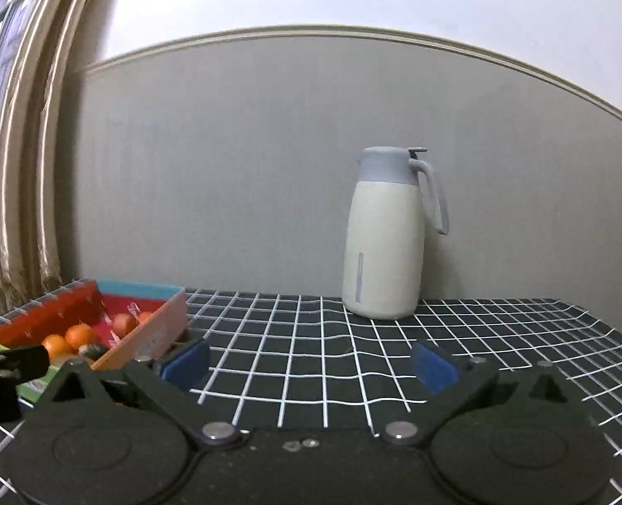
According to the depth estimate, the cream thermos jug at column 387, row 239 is 43.8 cm from the camera.
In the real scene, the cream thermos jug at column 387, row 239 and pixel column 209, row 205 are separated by 35.0 cm, point to point.
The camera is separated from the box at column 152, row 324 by 29.2 cm.
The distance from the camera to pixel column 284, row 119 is 55.0 cm.
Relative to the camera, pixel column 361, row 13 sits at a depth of 51.4 cm.
